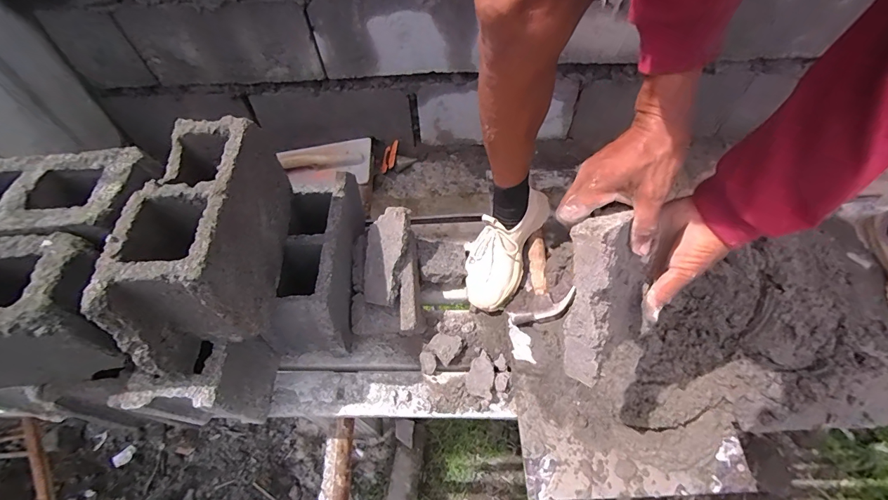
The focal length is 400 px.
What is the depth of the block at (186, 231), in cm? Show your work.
Edge pixels: (260, 128), (140, 368)
Real size ≈ 36.7 cm
Size in the image = √((260 − 140)² + (368 − 128)²) = 268 px
Depth = focal length × real size ÷ size in the image = 400 × 36.7 ÷ 268 = 54.8 cm
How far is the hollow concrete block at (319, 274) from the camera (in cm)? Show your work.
Edge pixels: (326, 171), (306, 353)
Real size ≈ 34.3 cm
Size in the image = √((326 − 306)² + (353 − 171)²) = 183 px
Depth = focal length × real size ÷ size in the image = 400 × 34.3 ÷ 183 = 75.0 cm
